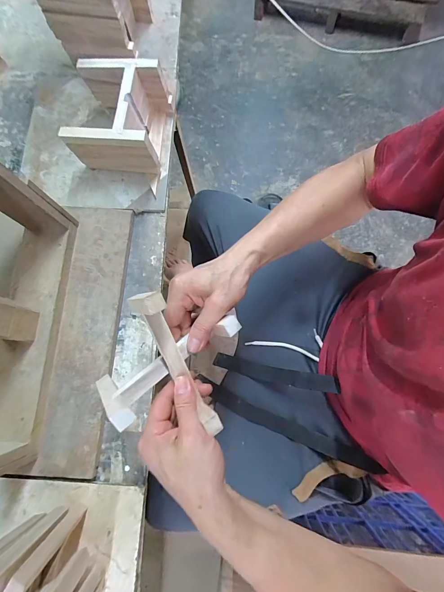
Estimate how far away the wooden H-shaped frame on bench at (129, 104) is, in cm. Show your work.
Endpoints: (115, 58), (114, 170)
Physical size ≈ 20.9 cm
Size in the image = √((115 − 114)² + (170 − 58)²) = 112 px
Focal length ≈ 290 px
Depth = focal length × physical size ÷ size in the image = 290 × 20.9 ÷ 112 = 54.1 cm
